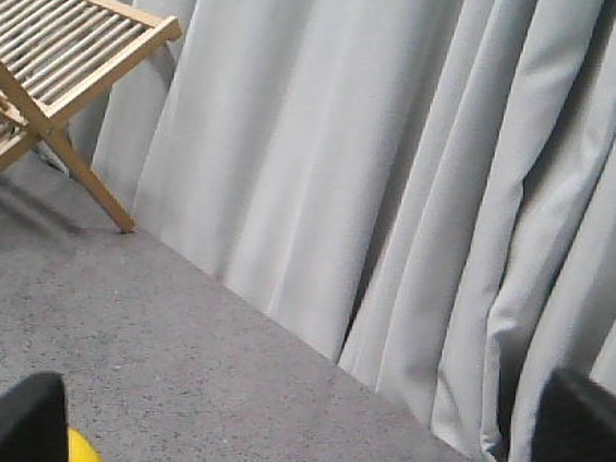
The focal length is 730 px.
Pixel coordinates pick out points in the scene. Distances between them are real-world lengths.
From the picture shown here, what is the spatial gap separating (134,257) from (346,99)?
1.082 feet

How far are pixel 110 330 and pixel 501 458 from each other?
0.380 metres

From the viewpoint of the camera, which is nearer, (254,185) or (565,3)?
(565,3)

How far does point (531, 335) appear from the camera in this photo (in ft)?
2.030

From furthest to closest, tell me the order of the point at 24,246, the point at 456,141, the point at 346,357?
the point at 24,246, the point at 346,357, the point at 456,141

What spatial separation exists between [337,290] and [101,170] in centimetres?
42.4

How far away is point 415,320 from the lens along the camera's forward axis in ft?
2.283

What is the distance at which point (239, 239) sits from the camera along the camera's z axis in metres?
0.887

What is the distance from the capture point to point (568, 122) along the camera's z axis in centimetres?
60.6

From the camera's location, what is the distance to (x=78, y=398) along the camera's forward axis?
59.5 centimetres

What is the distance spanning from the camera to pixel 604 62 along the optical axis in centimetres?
57.1

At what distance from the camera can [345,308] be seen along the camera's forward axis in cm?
77.0

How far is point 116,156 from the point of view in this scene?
99.1 centimetres

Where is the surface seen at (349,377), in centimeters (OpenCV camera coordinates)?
(4.3, 15.0, 75.6)

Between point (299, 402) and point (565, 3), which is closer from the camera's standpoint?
point (565, 3)

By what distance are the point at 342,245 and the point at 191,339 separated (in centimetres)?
18.0

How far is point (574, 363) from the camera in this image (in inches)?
23.65

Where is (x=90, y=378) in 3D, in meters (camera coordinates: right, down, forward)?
(-0.183, 0.124, 0.624)

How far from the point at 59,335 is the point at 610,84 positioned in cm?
51.5

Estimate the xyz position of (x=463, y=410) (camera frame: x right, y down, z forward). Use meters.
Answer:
(0.142, 0.163, 0.672)

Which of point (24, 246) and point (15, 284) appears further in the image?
point (24, 246)

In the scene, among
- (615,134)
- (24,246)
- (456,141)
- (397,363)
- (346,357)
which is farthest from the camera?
(24,246)

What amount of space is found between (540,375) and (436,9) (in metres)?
0.351
